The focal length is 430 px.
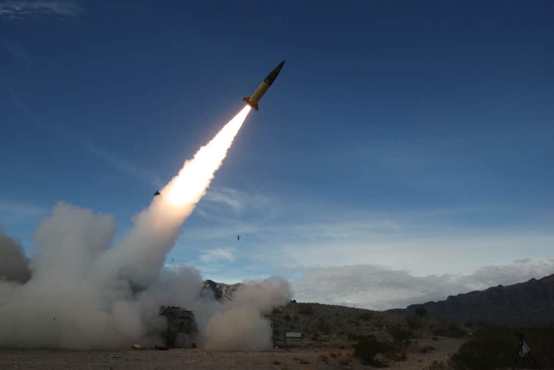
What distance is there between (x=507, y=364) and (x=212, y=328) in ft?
62.3

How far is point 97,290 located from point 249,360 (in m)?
13.3

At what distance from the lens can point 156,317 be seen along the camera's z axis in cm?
3095

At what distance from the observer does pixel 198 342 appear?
3259cm

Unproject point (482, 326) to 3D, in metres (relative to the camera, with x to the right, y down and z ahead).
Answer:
(26.62, 18.33, 55.84)

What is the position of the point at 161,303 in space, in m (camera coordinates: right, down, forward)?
(-8.91, 9.10, 33.31)

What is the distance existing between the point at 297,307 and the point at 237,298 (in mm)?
20368

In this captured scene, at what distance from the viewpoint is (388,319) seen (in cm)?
5166

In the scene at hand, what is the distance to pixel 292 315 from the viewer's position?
51.8 meters

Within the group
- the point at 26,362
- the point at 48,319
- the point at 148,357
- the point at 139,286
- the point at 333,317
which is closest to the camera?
the point at 26,362

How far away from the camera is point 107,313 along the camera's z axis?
95.2 ft

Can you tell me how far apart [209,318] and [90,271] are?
35.2 ft

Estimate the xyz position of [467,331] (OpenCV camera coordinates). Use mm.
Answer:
(22184, 17040, 50375)

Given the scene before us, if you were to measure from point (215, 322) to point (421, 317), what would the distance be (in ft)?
120

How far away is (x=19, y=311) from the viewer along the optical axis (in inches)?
1083

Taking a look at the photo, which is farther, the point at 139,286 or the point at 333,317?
the point at 333,317

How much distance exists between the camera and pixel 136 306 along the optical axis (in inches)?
1188

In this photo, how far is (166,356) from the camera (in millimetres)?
24266

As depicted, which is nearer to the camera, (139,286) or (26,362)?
(26,362)

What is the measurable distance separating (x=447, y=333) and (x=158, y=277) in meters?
31.9

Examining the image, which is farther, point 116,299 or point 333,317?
point 333,317

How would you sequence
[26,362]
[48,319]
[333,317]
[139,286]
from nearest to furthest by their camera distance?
[26,362], [48,319], [139,286], [333,317]

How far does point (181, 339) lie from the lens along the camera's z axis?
31.5 meters
